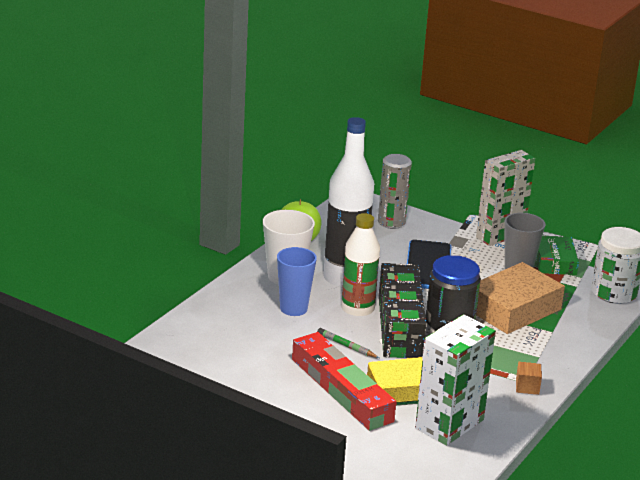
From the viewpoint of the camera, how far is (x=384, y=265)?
264.0 cm

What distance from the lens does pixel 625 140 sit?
4.872 meters

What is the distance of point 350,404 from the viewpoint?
2.370m

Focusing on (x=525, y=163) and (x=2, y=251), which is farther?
(x=2, y=251)

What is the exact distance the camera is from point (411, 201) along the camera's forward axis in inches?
174.51

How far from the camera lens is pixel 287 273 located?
8.415 ft

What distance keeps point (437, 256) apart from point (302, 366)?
43.9 cm

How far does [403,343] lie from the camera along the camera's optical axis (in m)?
2.504

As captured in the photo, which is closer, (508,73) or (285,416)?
(285,416)

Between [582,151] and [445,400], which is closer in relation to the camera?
[445,400]

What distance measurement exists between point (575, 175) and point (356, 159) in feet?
7.052

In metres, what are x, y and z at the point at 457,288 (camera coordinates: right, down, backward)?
(0.225, 0.079, -2.538)

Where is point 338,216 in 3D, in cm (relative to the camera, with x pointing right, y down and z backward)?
(3.1, -4.0, -264.2)

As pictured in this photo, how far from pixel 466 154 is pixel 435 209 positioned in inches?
15.09

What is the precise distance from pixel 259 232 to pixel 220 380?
1805 mm

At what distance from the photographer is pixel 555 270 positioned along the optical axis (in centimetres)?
277.8

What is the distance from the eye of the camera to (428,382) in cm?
230.0
